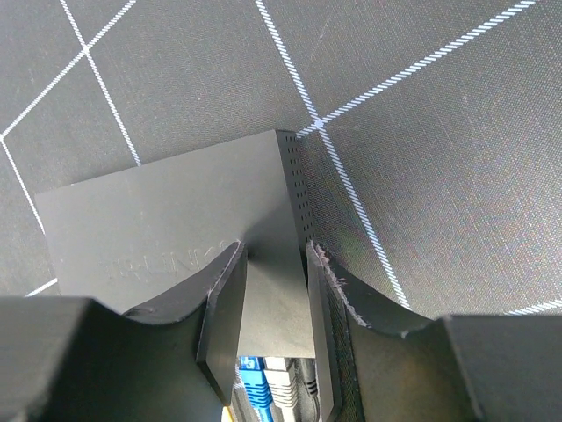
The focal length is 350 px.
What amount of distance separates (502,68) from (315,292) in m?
0.108

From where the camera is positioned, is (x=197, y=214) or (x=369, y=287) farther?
(x=197, y=214)

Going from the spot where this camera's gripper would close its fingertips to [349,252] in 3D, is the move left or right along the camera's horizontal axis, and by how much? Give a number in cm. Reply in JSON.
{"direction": "right", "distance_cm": 3.4}

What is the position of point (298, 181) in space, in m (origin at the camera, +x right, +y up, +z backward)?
(0.007, 0.013, -0.155)

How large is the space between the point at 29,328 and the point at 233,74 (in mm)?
156

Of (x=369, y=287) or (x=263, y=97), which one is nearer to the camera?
(x=369, y=287)

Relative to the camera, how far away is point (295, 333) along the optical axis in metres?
0.151

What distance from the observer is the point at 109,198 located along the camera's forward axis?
0.179m

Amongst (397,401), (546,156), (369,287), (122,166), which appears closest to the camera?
(397,401)

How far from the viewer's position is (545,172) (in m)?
0.128

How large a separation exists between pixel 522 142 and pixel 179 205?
14.5 centimetres

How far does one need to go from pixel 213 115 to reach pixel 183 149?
0.026 metres

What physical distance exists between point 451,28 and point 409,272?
0.100m

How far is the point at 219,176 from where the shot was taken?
0.499 feet

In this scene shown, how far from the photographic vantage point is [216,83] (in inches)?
6.76

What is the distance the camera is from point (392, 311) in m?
0.078

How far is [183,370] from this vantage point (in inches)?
2.22

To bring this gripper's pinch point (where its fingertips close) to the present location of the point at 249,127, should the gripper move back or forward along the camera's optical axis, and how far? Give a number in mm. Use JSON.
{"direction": "forward", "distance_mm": 20}

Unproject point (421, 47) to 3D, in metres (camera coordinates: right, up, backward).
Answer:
(0.056, 0.065, -0.136)

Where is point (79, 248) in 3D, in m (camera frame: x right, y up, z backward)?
(-0.115, -0.021, -0.193)

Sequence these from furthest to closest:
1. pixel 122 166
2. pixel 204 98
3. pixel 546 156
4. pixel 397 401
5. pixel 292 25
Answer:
pixel 122 166 > pixel 204 98 > pixel 292 25 > pixel 546 156 > pixel 397 401

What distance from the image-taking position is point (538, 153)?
127 millimetres

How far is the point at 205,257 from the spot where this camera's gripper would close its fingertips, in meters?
0.036

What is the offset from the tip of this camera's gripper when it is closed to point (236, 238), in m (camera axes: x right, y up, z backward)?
(-0.018, 0.005, -0.004)

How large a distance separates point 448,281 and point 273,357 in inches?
3.43

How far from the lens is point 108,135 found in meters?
0.204
